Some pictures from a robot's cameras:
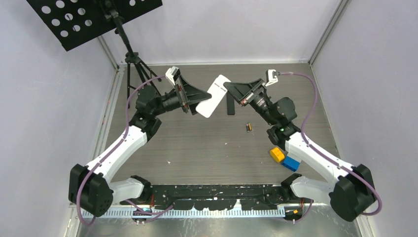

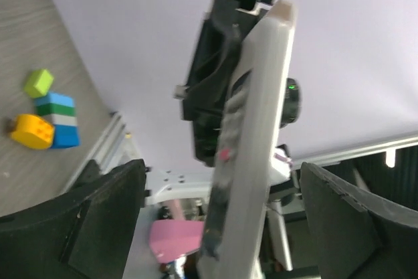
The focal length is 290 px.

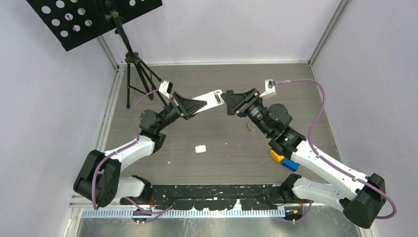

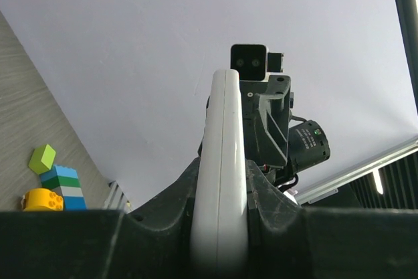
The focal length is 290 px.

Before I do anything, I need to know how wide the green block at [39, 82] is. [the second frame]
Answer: Around 5.7 centimetres
